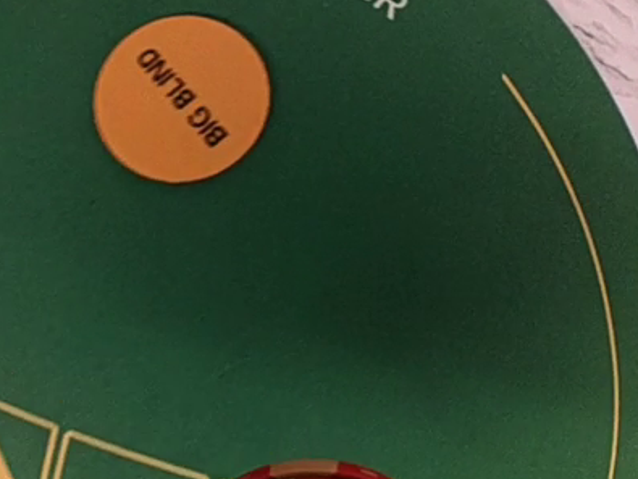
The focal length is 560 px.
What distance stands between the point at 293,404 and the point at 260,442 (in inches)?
0.57

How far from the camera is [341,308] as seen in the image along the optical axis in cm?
15.4

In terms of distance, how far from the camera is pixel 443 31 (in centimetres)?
16.5

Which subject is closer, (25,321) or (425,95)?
(25,321)

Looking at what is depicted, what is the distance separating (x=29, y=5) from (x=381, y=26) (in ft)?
0.36

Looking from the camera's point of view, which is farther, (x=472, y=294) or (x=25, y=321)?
(x=472, y=294)

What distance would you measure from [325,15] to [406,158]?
50 mm

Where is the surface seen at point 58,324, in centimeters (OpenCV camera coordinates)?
(-7.2, 2.4, 14.2)

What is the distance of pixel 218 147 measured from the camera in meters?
0.15

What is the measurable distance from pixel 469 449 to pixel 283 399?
6.0cm

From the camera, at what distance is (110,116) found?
0.15 m

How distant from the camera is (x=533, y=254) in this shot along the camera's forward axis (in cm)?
16.4

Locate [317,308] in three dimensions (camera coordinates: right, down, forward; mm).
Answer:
(0, 19, 153)

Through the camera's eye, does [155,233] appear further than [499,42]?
No

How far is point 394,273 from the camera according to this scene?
157 mm

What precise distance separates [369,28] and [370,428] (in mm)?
119

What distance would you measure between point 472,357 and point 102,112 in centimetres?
12.9

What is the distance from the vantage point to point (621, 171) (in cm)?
17.2

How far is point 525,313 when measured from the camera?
163mm

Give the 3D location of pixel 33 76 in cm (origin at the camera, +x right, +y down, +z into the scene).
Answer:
(-8.4, -4.8, 14.4)

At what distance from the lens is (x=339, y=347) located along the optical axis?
0.15 m
